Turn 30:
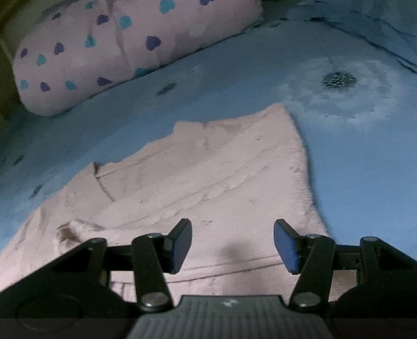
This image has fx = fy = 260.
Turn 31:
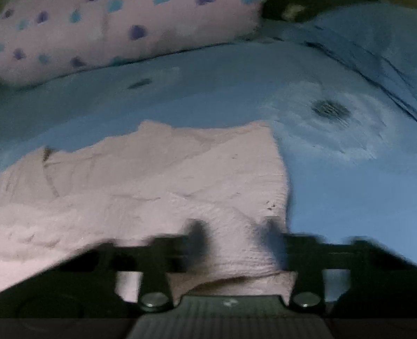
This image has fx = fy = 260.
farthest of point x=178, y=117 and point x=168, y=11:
point x=168, y=11
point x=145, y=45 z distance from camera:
58.7 cm
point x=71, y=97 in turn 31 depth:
52.0 cm
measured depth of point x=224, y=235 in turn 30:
22.4 cm
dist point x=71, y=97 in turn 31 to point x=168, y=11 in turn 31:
30.0 cm
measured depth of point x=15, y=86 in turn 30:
121.9 cm
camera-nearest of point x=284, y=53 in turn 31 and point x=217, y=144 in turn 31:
point x=217, y=144 in turn 31
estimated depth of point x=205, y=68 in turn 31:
50.1 cm
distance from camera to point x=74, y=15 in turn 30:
63.1 cm
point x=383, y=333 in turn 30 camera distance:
3.7 cm
